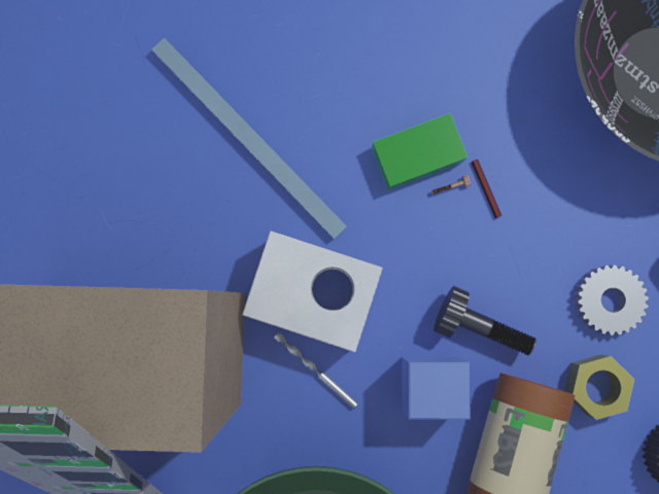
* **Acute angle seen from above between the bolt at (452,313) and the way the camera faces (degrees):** 66
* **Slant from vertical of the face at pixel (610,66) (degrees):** 43
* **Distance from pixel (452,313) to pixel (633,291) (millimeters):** 111
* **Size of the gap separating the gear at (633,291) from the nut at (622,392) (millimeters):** 12
